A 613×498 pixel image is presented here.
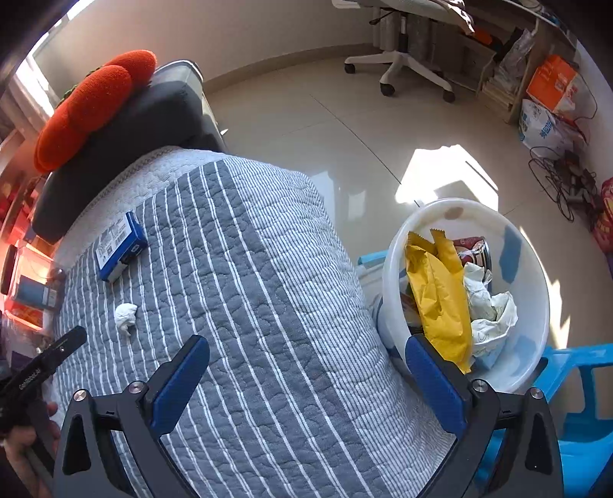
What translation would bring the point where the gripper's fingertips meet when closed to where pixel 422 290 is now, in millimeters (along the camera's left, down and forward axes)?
(-83, -21, 29)

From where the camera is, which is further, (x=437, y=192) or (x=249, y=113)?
(x=249, y=113)

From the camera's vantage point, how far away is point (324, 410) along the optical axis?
6.86 inches

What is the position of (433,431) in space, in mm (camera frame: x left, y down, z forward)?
(-133, 172, 180)

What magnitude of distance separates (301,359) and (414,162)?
0.663m

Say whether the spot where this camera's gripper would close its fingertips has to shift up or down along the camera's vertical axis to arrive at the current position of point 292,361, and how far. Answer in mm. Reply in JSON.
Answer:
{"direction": "down", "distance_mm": 44}

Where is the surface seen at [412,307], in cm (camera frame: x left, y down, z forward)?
(-7.9, 2.9, 16.5)

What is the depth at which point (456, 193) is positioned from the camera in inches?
21.64

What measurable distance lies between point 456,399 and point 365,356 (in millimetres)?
132

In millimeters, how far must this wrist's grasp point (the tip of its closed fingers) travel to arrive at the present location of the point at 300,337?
73

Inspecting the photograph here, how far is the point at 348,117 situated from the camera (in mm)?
725

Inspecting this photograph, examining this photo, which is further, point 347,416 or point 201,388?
point 201,388

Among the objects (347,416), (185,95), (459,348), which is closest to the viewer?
(459,348)

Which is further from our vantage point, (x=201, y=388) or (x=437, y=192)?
(x=437, y=192)

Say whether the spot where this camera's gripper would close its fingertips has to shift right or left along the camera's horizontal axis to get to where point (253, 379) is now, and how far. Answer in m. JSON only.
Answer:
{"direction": "left", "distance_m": 0.050}

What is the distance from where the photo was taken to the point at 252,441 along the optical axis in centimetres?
16.9

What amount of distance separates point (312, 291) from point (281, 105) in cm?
93.8

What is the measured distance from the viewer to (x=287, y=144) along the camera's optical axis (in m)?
0.698

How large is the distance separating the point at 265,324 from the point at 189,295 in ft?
0.307

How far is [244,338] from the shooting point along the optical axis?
20.6cm

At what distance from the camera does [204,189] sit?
0.912ft

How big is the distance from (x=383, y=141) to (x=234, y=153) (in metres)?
0.503

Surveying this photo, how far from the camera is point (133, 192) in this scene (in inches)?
12.15

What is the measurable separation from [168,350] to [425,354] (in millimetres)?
237

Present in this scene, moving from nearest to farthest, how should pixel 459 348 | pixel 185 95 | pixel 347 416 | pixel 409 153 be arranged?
pixel 459 348 → pixel 347 416 → pixel 185 95 → pixel 409 153

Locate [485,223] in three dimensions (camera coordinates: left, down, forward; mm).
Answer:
(-188, -49, 195)

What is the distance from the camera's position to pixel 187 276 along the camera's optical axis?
0.789 feet
